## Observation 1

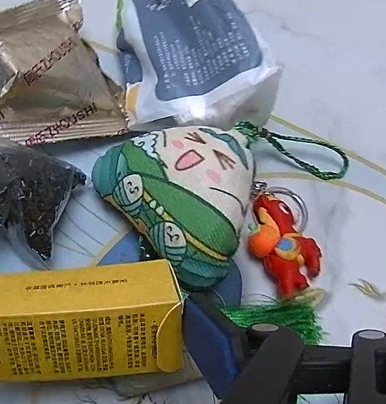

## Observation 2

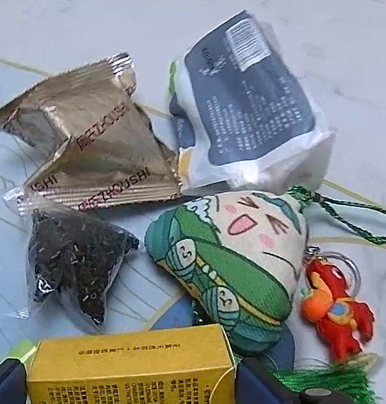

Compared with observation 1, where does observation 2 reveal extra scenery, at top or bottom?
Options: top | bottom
top
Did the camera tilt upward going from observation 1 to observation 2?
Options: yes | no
yes
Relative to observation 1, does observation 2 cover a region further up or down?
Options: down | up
up
